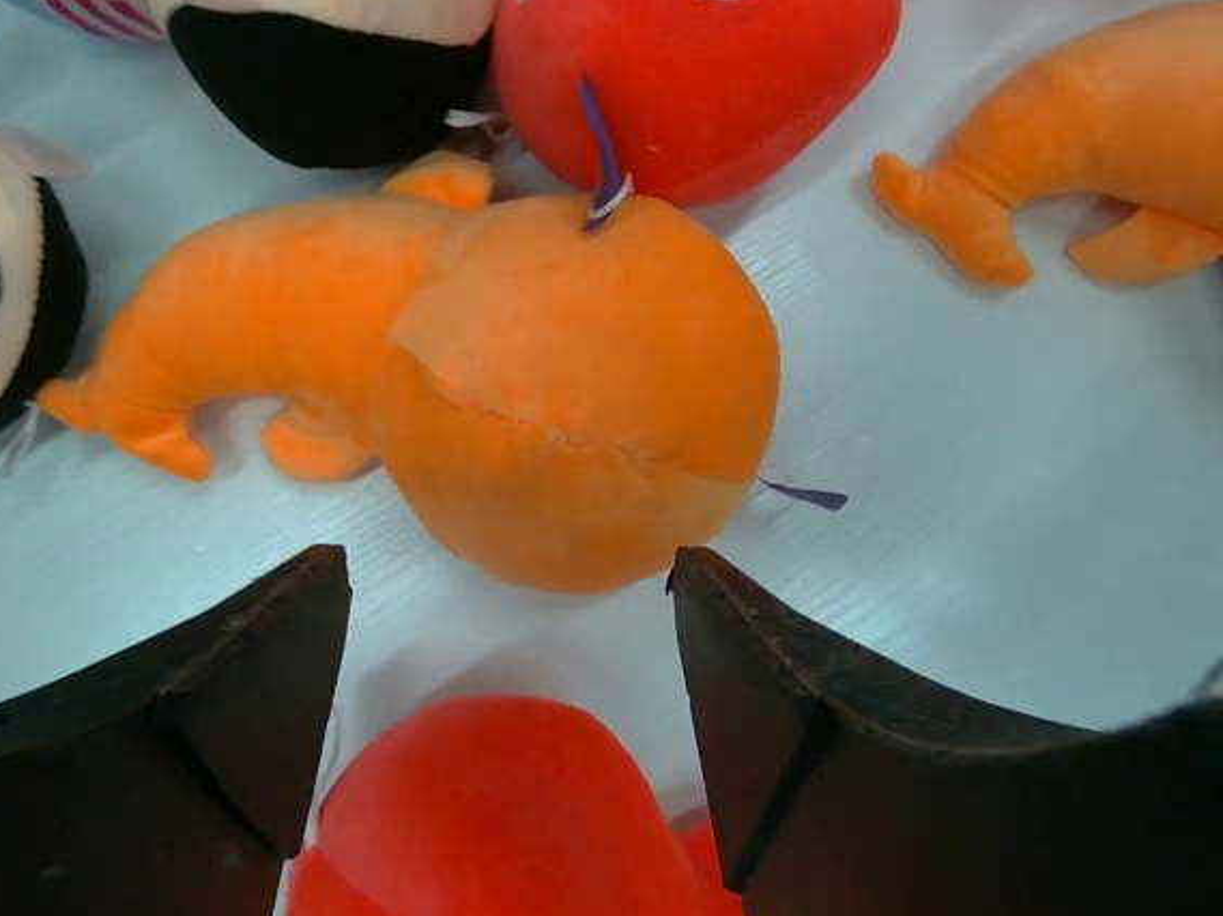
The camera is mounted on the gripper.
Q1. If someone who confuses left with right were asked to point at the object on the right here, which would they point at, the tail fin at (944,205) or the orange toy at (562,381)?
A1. the orange toy

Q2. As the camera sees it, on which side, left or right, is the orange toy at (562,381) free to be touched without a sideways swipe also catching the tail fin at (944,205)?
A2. left

